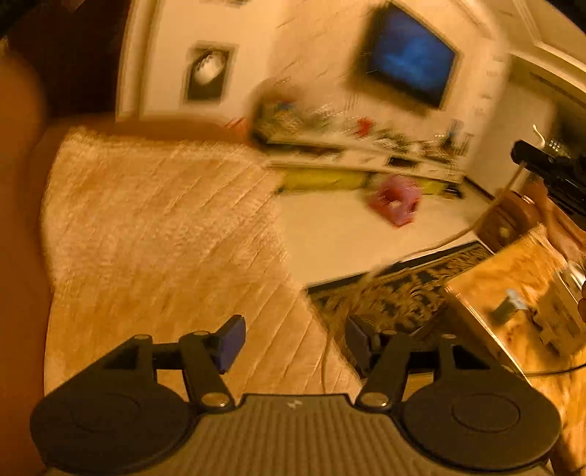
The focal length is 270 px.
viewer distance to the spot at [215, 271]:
0.41 meters.
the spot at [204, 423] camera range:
0.05 meters.
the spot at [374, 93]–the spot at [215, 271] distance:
2.02 meters.
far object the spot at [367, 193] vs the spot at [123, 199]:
The spot at [367, 193].
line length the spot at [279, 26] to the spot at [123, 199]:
1.49 meters.
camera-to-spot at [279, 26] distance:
1.20 meters.
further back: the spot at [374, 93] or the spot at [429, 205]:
The spot at [429, 205].
